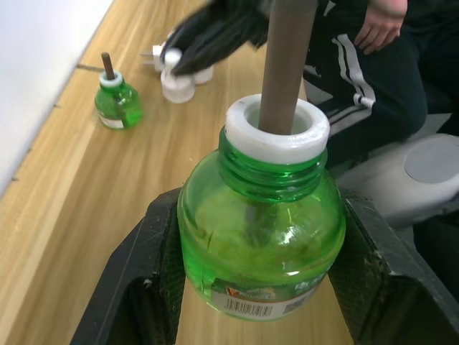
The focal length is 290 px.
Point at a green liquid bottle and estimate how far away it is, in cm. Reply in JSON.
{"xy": [117, 100], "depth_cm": 26.3}
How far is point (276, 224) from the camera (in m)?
0.062
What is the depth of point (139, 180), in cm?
26.2
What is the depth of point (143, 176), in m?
0.265
